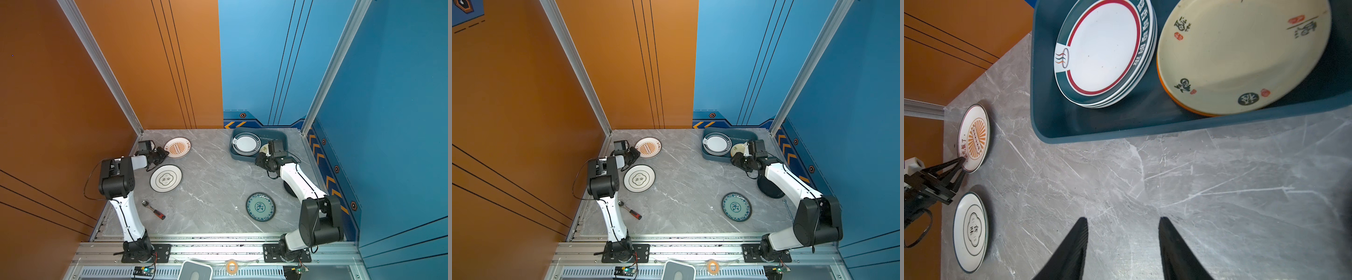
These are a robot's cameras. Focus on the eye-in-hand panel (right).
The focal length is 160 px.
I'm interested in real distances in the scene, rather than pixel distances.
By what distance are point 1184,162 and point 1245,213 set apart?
78 mm

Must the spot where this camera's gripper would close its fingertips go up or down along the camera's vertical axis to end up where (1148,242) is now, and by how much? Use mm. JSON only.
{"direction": "down", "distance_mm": 88}

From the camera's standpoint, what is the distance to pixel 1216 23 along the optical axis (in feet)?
0.617

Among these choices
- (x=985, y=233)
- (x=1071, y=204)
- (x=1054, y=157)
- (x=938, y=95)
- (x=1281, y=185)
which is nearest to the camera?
(x=1281, y=185)

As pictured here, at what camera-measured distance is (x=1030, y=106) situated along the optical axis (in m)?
0.239

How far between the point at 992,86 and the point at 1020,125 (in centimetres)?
19.1

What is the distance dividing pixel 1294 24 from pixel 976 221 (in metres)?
0.686

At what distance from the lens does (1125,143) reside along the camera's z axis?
246mm

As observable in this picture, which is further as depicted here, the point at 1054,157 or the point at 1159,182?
the point at 1054,157

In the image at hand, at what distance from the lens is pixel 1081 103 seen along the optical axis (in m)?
0.236

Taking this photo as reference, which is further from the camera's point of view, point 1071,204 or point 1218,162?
point 1071,204

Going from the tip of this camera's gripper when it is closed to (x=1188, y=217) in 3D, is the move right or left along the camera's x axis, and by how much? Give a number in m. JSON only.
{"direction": "right", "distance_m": 0.084}

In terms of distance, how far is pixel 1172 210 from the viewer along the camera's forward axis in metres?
0.207

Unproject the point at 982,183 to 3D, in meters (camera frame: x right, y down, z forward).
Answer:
(-0.383, 0.122, 0.429)

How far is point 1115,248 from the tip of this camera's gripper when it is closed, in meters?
0.181

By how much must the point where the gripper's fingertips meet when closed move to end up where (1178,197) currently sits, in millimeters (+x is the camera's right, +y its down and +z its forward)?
(74, 25, 110)

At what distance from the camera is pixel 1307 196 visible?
0.502 ft

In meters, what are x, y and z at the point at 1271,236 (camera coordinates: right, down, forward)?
(0.154, 0.097, 0.162)

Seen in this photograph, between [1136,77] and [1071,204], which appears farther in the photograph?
[1071,204]

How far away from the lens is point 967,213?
17.14 inches

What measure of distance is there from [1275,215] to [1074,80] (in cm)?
30.8

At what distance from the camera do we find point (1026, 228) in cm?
33.0

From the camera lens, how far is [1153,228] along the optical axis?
0.216 meters

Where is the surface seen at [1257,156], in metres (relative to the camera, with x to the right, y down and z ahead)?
(0.148, 0.022, 0.173)

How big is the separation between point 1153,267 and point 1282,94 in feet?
0.783

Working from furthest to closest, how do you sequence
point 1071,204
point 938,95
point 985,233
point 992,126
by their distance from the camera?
point 938,95
point 992,126
point 985,233
point 1071,204
